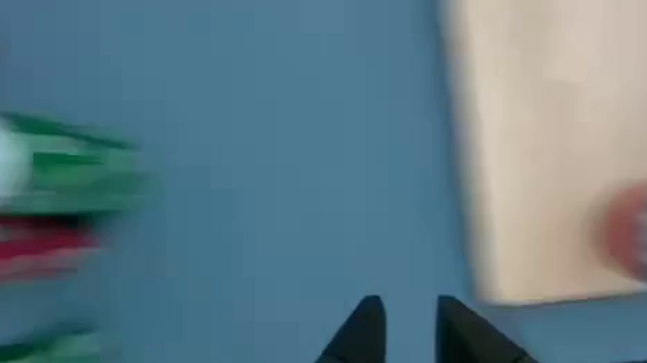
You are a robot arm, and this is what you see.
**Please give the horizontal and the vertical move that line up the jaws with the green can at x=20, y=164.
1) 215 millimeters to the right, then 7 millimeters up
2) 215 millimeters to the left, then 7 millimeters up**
2

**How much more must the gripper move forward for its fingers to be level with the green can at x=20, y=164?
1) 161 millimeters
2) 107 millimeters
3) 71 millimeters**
1

